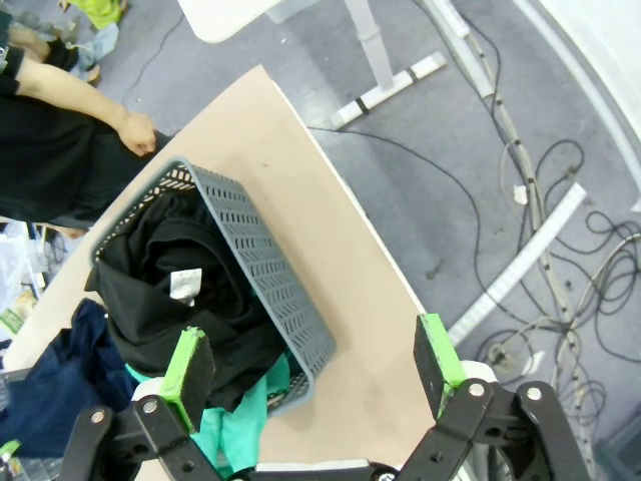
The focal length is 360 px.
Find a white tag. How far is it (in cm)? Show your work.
Position in the image: (185, 281)
Opposite edges: (186, 270), (186, 303)
Size in pixels = 303 - 270 = 33 px
True size ~ 3.5 cm
Depth = focal length * true size / size in pixels = 360 * 3.5 / 33 = 38.2 cm
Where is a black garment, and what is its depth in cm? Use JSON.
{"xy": [174, 235], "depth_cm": 35.8}
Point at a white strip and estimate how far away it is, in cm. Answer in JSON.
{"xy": [531, 253], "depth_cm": 113.4}
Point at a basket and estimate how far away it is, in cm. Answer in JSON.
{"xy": [278, 290], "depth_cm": 39.6}
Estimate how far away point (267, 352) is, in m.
0.371
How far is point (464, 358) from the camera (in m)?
1.233
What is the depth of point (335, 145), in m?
1.353
